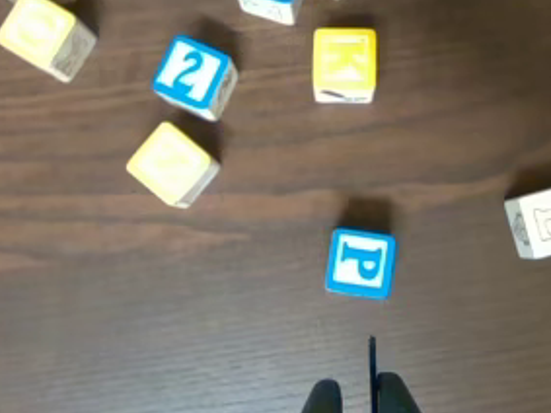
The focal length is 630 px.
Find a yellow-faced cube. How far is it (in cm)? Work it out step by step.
Pixel: (345, 45)
Edges: (314, 65), (376, 65)
Apparent span = 376 − 314 = 62 px
Physical span ≈ 3.0 cm
Distance from the camera = focal length × physical span / apparent span = 630 × 3.0 / 62 = 30.5 cm
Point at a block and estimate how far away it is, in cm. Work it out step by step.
Pixel: (43, 36)
Edges: (31, 64), (64, 8)
Apparent span = √((64 − 31)² + (64 − 8)²) = 65 px
Physical span ≈ 3.1 cm
Distance from the camera = focal length × physical span / apparent span = 630 × 3.1 / 65 = 30.0 cm
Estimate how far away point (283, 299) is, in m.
0.329
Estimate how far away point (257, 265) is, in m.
0.330
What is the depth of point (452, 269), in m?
0.332
